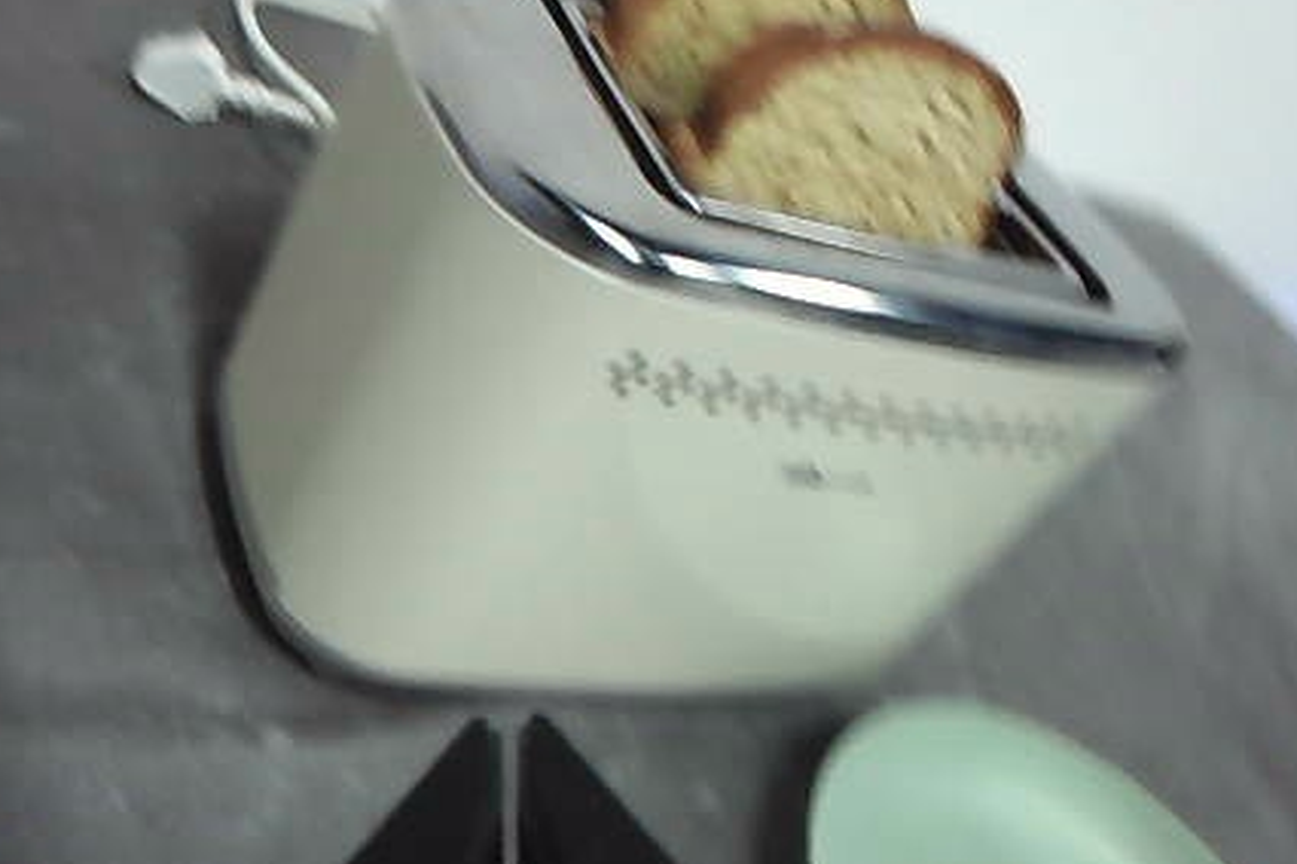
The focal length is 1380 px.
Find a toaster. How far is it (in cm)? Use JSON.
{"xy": [572, 422], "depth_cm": 33.9}
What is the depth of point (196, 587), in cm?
42.3
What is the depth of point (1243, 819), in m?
0.577
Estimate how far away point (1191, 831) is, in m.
0.557
